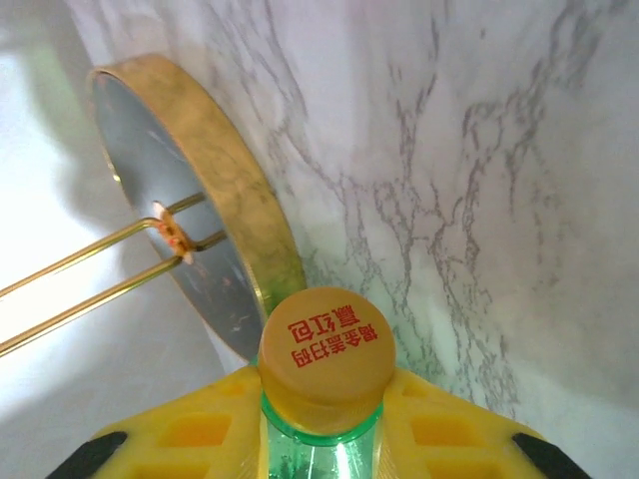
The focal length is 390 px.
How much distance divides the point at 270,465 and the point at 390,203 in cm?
6.8

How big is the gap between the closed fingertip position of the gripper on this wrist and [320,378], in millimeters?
15

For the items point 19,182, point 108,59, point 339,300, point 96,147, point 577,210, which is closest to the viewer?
point 577,210

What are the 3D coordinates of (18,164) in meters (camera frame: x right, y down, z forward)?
(-0.194, -0.051, 0.250)

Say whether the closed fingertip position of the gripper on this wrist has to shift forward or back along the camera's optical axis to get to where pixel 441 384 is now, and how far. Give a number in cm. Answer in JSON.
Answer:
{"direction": "forward", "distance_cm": 2.2}

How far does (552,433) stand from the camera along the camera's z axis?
90 mm

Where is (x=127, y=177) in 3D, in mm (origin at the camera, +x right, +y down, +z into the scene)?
(-103, -35, 210)

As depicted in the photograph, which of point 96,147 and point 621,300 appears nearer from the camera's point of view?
point 621,300

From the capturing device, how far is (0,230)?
0.844 ft

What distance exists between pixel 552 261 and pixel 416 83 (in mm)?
40

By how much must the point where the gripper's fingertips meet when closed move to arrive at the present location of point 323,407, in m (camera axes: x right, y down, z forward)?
(0.000, -0.003, -0.015)

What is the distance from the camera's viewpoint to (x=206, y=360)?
1.415 feet

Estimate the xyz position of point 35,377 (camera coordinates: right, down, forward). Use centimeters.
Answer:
(-22.7, 10.8, 31.1)

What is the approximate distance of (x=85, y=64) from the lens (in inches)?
9.86

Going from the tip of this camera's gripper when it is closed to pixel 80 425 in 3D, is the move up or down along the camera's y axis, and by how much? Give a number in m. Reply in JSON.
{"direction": "down", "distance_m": 0.131}

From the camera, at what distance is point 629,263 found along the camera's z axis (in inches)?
2.34

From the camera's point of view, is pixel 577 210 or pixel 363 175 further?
pixel 363 175

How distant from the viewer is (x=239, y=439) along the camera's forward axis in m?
0.062

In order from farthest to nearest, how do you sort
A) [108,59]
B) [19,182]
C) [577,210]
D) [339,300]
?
[19,182], [108,59], [339,300], [577,210]

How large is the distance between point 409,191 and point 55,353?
1.116 feet

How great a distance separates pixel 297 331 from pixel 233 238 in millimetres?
54

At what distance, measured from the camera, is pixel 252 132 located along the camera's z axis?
12.7 centimetres

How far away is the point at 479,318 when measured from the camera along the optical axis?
3.55 inches

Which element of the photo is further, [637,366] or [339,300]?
[339,300]

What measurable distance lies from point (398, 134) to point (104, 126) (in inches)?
6.66

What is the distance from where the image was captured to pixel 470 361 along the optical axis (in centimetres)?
10.0

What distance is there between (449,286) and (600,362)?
1.25 inches
